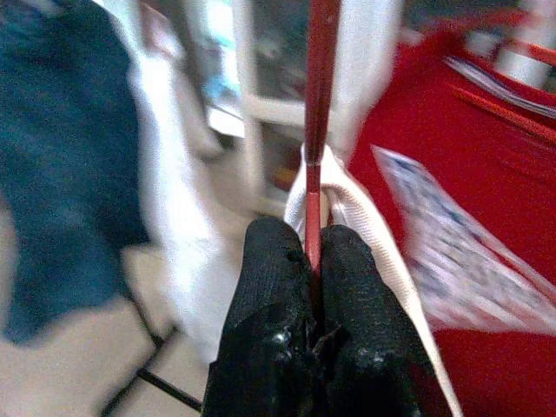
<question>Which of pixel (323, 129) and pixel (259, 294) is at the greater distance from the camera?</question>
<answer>pixel (323, 129)</answer>
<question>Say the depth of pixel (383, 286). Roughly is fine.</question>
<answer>roughly 3 inches</answer>
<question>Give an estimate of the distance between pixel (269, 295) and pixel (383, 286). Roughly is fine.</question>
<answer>roughly 1 inch</answer>
